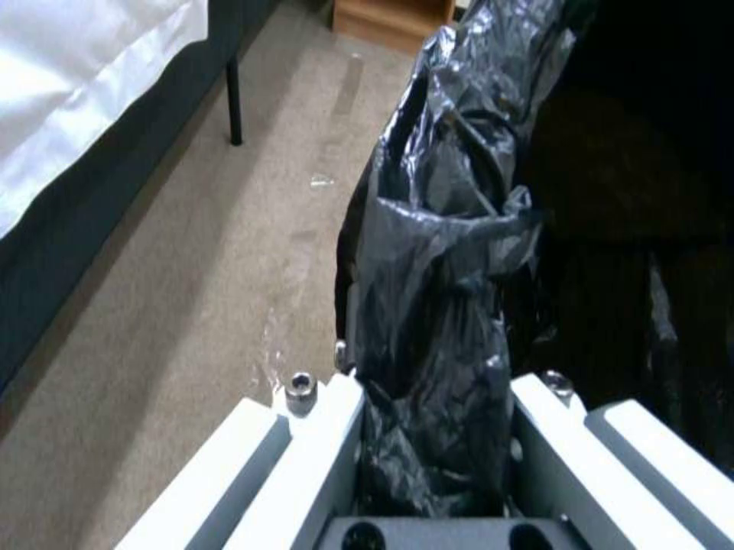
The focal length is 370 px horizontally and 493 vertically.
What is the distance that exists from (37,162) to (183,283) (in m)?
0.395

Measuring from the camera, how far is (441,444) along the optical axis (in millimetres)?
80

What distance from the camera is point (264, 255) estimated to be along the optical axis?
70.6 centimetres

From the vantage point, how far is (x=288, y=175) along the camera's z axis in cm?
84.5

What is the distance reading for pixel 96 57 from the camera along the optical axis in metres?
0.285

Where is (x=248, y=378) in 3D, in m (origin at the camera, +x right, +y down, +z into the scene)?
(-0.177, 0.120, 0.569)

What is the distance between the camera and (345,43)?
1271mm

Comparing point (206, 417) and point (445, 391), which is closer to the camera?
point (445, 391)

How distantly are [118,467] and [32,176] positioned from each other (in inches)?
12.85

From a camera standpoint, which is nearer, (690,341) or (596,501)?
(596,501)

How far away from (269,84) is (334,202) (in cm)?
40.9

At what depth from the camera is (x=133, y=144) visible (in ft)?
1.412

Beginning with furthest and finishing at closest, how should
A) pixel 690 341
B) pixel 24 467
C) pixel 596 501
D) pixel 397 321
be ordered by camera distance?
pixel 24 467 → pixel 690 341 → pixel 397 321 → pixel 596 501

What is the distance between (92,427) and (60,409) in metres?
0.050

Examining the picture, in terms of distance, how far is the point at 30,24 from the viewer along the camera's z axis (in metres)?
0.223

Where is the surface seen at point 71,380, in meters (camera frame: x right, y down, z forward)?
(-0.407, 0.113, 0.518)

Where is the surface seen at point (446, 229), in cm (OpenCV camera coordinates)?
(1.7, -0.7, 8.0)

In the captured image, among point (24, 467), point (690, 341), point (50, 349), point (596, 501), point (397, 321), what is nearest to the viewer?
point (596, 501)

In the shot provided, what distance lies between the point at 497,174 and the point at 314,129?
924 millimetres

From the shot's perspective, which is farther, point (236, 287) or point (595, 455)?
point (236, 287)

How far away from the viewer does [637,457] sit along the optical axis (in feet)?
0.236

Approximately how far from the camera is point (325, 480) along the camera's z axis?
6.9cm

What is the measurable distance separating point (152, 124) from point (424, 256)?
1.600 feet
